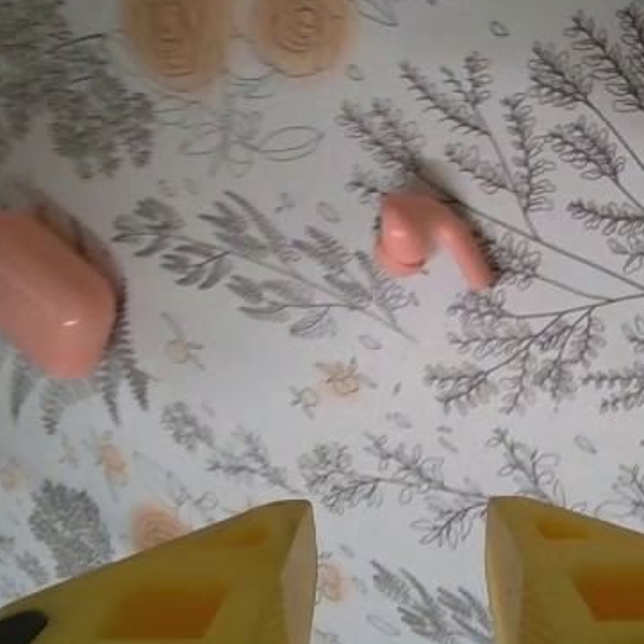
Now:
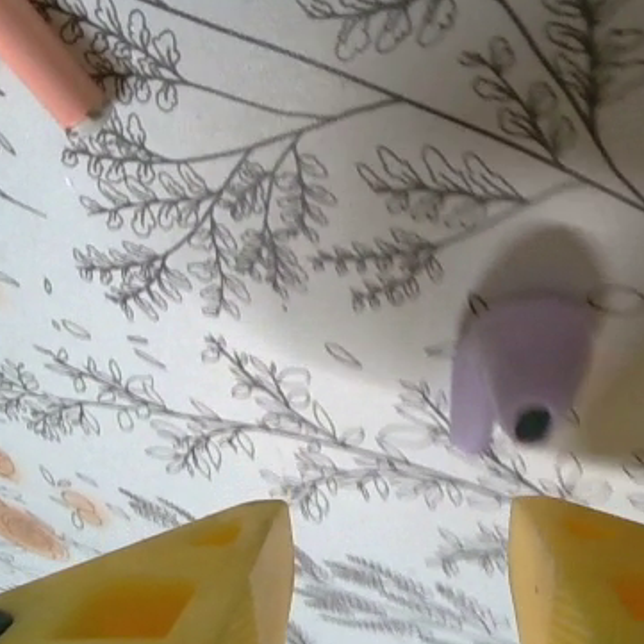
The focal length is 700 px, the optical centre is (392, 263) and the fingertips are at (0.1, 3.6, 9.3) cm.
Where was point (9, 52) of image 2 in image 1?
[459, 252]
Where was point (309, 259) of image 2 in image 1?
[580, 378]
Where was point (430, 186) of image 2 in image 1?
out of view
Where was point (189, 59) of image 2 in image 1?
[544, 266]
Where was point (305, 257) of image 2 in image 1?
[578, 377]
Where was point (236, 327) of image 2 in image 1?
[519, 422]
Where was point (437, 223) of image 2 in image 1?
out of view
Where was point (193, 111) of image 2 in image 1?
[537, 291]
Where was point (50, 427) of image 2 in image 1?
[340, 501]
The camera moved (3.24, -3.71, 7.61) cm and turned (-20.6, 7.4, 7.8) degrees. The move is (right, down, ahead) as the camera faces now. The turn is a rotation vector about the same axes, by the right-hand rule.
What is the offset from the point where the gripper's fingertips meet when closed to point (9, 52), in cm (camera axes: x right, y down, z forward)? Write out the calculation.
Same point in image 1: (459, 252)
Lens distortion: small
Without the rotation = (459, 252) rotated by (20.6, -7.4, -7.8) degrees = (349, -15)
Parallax in x = 349 - 9 = 340 px
Pixels from centre = 349 - 392 = -43 px
Depth = (focal length × move right - pixels from centre × move ahead) / parallax = (700 × 3.24 - (-43) × 7.61) / 340 = (2268 - (-327.23)) / 340 = 2595.23 / 340 = 7.6 cm
Right of the camera = (x - centre x) × depth / focal length = (9 - 392) × 7.6 / 700 = -4.2 cm
Down from the camera = (y - centre y) × depth / focal length = (52 - 263) × 7.6 / 700 = -2.3 cm
From the fingertips = (right, down, depth) - fingertips = (-4.2, -2.3, 7.6) - (0.1, 3.6, 9.3) = (-4.3, -5.9, -1.7) cm
Between the fingers? no
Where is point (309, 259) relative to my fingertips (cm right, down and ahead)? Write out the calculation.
Same point in image 1: (580, 378)
Lens distortion: small
Without the rotation = (580, 378) rotated by (20.6, -7.4, -7.8) degrees = (483, 104)
Parallax in x = 483 - 309 = 174 px
Pixels from centre = 483 - 392 = 91 px
Depth = (focal length × move right - pixels from centre × move ahead) / parallax = (700 × 3.24 - 91 × 7.61) / 174 = (2268 - 692.51) / 174 = 1575.49 / 174 = 9.1 cm
Right of the camera = (x - centre x) × depth / focal length = (309 - 392) × 9.1 / 700 = -1.1 cm
Down from the camera = (y - centre y) × depth / focal length = (259 - 263) × 9.1 / 700 = -0.1 cm
From the fingertips = (right, down, depth) - fingertips = (-1.1, -0.1, 9.1) - (0.1, 3.6, 9.3) = (-1.2, -3.7, -0.2) cm
Between the fingers? no
